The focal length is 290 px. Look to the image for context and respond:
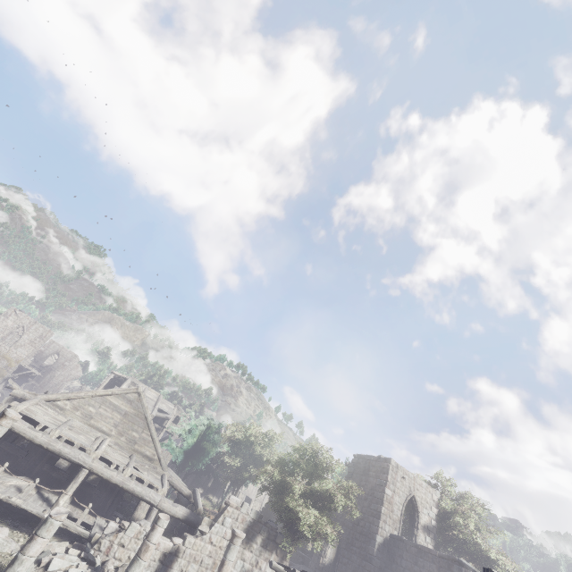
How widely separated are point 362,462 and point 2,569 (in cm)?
2286

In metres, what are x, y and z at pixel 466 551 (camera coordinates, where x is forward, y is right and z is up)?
(23.23, 14.63, -21.60)

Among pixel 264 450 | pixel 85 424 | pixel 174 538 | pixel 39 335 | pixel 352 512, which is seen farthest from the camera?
pixel 39 335

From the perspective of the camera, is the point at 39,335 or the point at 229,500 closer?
the point at 229,500

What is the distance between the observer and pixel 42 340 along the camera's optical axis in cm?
3975

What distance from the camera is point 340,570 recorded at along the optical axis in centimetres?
2031

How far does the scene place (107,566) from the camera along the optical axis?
37.3ft

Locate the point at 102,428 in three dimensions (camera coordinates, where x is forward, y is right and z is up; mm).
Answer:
(17203, -11048, -8575)

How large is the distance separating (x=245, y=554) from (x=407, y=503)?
52.7 feet

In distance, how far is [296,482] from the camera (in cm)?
1689

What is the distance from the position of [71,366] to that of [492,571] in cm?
7217

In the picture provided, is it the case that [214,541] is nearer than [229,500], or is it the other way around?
[214,541]

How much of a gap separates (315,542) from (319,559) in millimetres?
9782

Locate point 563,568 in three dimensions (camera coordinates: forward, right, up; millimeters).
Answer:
(61656, 59826, -60982)

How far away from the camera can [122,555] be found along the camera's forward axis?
12.3m

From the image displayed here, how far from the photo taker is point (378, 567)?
19047 millimetres

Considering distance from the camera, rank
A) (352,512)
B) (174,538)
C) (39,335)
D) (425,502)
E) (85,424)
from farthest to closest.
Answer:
(39,335) > (425,502) > (352,512) > (85,424) > (174,538)

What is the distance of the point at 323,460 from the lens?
59.3 ft

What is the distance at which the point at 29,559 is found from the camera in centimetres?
933

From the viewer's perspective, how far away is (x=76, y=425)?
16422mm

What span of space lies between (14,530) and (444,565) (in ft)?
73.9

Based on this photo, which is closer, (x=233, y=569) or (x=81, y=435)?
(x=233, y=569)

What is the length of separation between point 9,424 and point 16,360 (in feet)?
124
